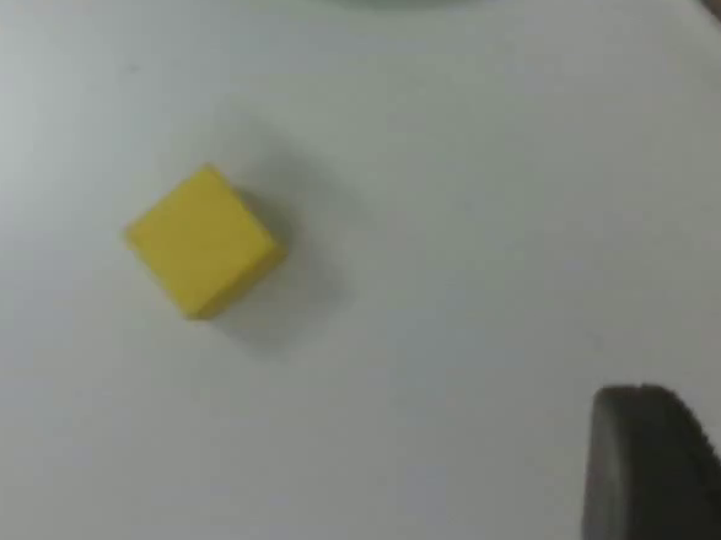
The yellow block is at a depth of 34.6 cm.
The breadth of the yellow block is about 3.5 cm.
